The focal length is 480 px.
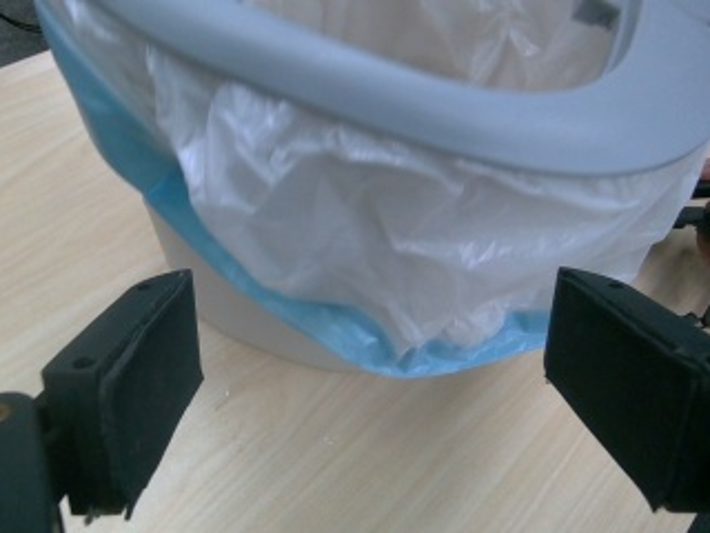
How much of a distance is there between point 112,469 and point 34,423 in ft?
0.041

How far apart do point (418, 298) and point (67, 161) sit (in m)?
0.326

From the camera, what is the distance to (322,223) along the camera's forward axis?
129 millimetres

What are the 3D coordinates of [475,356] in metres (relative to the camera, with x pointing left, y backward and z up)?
(-0.052, -0.213, -0.039)

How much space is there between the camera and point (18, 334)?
11.55 inches

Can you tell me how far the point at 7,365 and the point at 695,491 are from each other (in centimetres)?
34.1

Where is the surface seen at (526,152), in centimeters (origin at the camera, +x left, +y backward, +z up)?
(-3.8, -11.0, 2.6)

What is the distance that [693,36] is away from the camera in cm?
14.1

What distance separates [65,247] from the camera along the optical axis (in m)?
0.325

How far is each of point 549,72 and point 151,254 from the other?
0.900 ft

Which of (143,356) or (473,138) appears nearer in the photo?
(143,356)

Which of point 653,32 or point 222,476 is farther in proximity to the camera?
point 222,476

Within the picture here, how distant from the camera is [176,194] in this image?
163mm

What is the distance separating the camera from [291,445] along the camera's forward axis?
0.302m

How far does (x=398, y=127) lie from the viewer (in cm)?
10.5

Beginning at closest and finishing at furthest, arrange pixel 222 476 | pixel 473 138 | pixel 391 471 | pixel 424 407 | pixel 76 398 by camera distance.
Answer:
pixel 76 398 < pixel 473 138 < pixel 222 476 < pixel 391 471 < pixel 424 407

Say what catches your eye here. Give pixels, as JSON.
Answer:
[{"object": "clear plastic liner", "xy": [389, 223]}]

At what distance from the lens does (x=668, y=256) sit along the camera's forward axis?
0.440m
